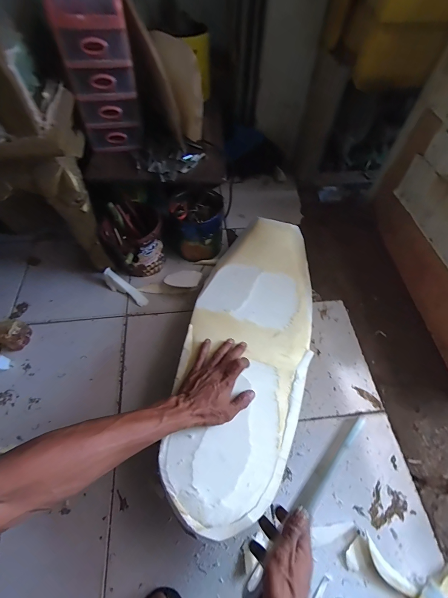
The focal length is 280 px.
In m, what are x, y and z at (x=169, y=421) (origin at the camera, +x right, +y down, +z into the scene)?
(-0.083, 0.184, 0.419)

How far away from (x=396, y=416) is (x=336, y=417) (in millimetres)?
148

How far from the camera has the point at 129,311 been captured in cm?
73.6

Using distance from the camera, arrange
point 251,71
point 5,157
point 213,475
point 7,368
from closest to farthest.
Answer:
point 213,475 → point 5,157 → point 7,368 → point 251,71

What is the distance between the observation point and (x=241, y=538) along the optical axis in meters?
0.502

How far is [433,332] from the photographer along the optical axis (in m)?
0.722

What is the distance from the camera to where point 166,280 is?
30.18 inches

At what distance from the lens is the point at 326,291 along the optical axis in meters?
0.786

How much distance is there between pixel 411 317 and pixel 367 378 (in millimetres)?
246

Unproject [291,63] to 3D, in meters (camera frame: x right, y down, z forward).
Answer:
(0.206, -0.715, 0.845)

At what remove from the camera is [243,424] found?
0.476 m

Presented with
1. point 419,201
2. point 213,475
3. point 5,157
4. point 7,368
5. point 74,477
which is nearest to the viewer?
point 74,477

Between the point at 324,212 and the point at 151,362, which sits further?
the point at 324,212

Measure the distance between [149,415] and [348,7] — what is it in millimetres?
1041

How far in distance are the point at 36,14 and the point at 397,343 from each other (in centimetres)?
114.2

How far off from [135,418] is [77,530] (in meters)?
0.298

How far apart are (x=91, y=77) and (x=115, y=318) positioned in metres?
0.527

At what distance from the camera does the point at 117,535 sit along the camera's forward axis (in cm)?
50.0

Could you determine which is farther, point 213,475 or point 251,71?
point 251,71

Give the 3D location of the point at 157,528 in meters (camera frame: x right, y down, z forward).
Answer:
(-0.123, 0.419, 0.508)

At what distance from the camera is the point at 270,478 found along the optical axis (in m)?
0.441

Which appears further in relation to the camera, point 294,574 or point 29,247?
point 29,247

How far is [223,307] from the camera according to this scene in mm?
623
